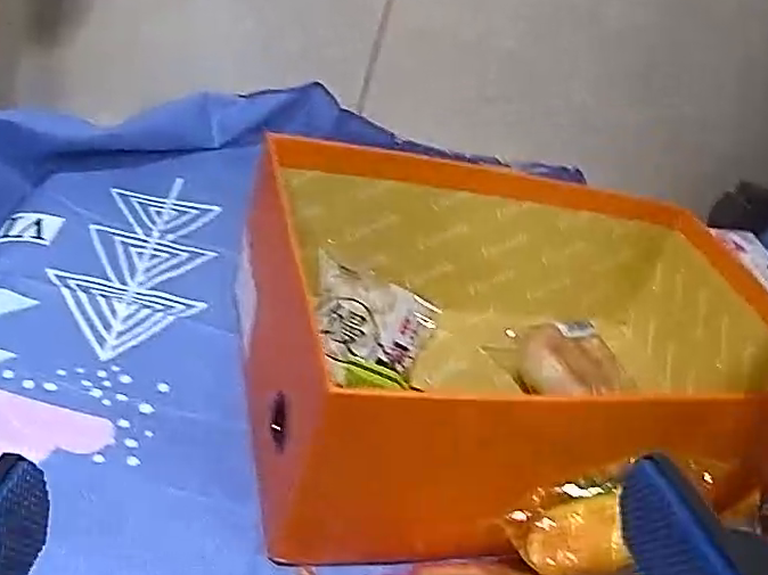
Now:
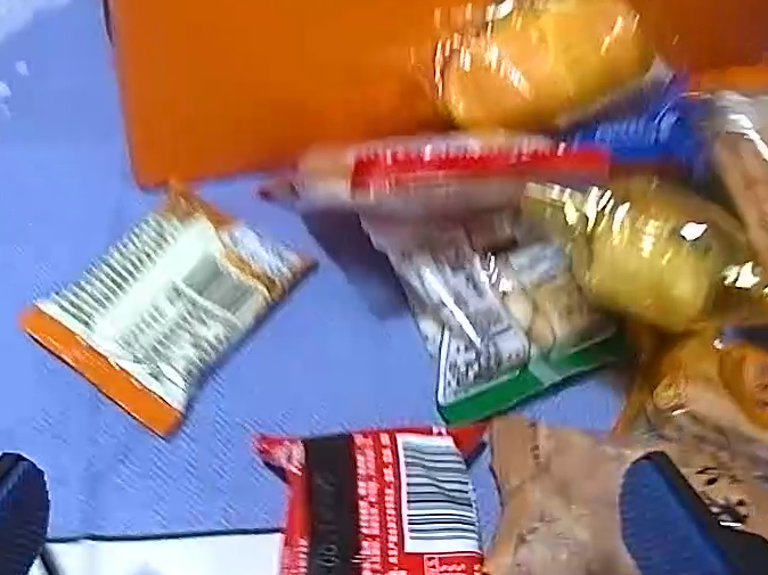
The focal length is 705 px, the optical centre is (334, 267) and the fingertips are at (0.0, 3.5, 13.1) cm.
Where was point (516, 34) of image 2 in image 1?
[587, 515]
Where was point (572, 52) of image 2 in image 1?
[623, 535]
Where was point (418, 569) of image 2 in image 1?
out of view
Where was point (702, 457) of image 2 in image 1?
out of view
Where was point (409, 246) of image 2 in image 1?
out of view
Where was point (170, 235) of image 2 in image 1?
out of view
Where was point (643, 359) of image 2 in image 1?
out of view
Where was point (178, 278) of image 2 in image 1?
out of view
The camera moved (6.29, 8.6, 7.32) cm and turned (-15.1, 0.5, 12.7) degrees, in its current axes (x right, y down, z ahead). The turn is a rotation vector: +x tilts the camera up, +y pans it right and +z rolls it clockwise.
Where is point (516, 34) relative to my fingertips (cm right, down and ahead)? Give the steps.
Match in image 1: (587, 515)
Lens distortion: too large to triangulate
Depth ≈ 22.9 cm
Right of the camera ≈ 6.3 cm
Down from the camera ≈ -8.1 cm
Offset = (right, down, depth) - fingertips = (6.3, -8.1, 22.9) - (0.0, 3.5, 13.1) = (6.3, -11.6, 9.8) cm
Would closing now pinch that exact spot? no
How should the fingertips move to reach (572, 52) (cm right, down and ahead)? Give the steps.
Match in image 1: (623, 535)
Lens distortion: too large to triangulate
Depth ≈ 22.3 cm
Right of the camera ≈ 8.1 cm
Down from the camera ≈ -7.3 cm
Offset = (right, down, depth) - fingertips = (8.1, -7.3, 22.3) - (0.0, 3.5, 13.1) = (8.1, -10.8, 9.2) cm
Would closing now pinch that exact spot? no
